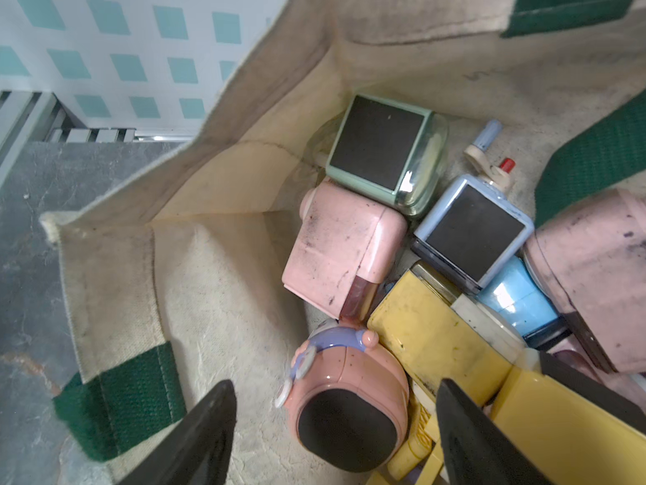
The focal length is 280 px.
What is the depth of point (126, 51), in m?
0.326
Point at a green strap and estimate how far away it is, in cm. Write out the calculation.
Pixel: (114, 410)
Edges: (109, 369), (135, 444)
Size in the image = √((135 - 109)² + (444 - 369)²) = 79 px
Physical size ≈ 3.5 cm
Depth = focal length · physical size / size in the image = 280 · 3.5 / 79 = 12.4 cm
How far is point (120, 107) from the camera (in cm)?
37.0
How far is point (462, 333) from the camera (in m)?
0.168
